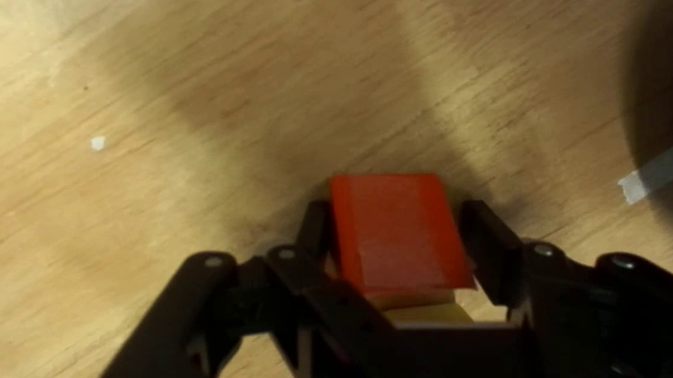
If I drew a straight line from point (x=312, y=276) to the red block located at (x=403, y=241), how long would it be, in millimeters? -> 42 mm
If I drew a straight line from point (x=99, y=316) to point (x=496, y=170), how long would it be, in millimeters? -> 161 mm
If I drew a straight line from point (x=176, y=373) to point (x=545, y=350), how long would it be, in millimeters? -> 66 mm
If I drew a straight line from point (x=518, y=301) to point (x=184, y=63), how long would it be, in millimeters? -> 122 mm
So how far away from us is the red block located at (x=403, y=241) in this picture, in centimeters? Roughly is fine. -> 14 cm
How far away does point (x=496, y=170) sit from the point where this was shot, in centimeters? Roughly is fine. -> 16 cm
